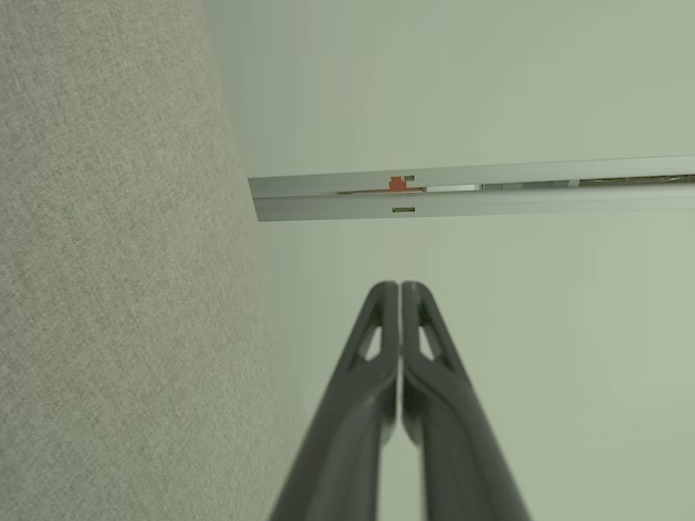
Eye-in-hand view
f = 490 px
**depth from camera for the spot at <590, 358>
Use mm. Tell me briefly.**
Depth: 760 mm.

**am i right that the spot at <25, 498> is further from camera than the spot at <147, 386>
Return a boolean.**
False

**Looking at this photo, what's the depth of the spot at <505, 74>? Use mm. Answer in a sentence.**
The depth is 569 mm.

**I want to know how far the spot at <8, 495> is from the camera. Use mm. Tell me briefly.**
Roughly 174 mm from the viewpoint.

